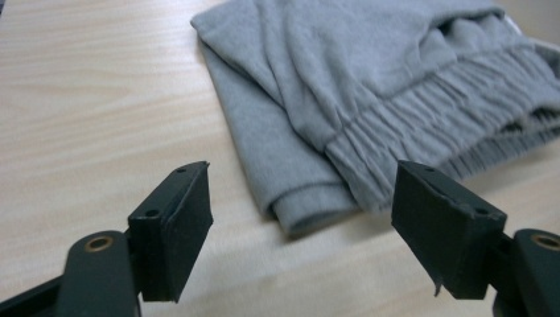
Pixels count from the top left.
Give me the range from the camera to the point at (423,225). 7.3 centimetres
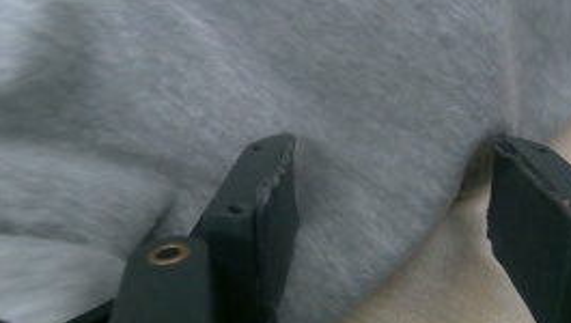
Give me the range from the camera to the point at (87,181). 11.5 centimetres
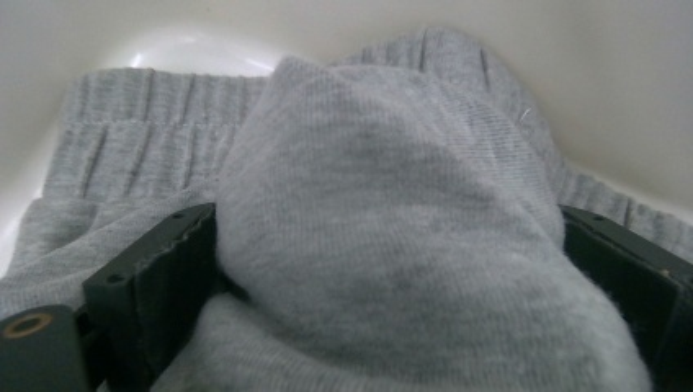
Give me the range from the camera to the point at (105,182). 9.8 centimetres
